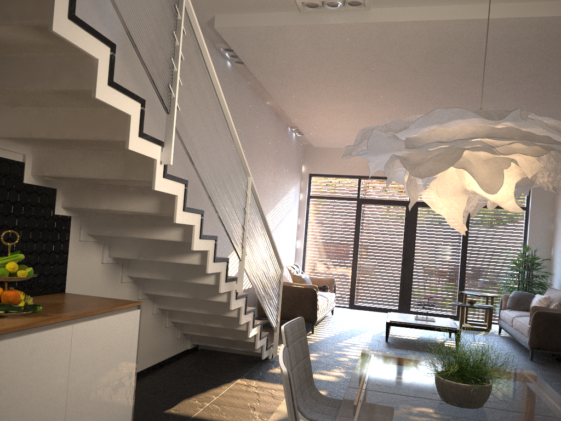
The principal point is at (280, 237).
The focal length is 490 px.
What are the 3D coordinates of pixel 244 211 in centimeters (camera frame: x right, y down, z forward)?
(-31, -21, 409)

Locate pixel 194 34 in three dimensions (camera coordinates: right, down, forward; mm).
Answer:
(-521, -1223, 2932)

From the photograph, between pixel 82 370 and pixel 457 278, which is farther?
pixel 457 278

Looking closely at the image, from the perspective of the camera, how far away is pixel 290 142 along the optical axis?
9559 mm

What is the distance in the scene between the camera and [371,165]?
7.78ft

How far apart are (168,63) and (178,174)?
2.37 m

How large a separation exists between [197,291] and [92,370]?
1.58 metres

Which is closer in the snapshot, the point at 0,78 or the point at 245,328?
the point at 0,78

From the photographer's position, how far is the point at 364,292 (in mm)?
10587

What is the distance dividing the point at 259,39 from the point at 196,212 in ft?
8.55

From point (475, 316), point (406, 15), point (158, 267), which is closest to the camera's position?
point (158, 267)

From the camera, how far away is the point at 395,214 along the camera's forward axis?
1048 centimetres

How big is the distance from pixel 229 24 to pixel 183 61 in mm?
2232

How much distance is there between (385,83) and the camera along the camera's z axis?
19.8ft

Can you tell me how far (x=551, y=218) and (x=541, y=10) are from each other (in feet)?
21.3

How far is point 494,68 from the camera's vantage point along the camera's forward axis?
17.4 ft

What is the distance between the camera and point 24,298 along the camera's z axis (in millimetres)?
2535

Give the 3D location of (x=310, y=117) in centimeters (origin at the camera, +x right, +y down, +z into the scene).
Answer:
(49, -197, 799)

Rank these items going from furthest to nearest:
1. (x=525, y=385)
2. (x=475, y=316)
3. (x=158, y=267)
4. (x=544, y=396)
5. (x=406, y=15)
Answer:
(x=475, y=316), (x=406, y=15), (x=158, y=267), (x=525, y=385), (x=544, y=396)

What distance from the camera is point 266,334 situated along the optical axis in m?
5.28

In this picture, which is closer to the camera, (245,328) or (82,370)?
(82,370)

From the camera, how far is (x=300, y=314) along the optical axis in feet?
24.0

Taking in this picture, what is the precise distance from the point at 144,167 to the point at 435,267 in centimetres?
856
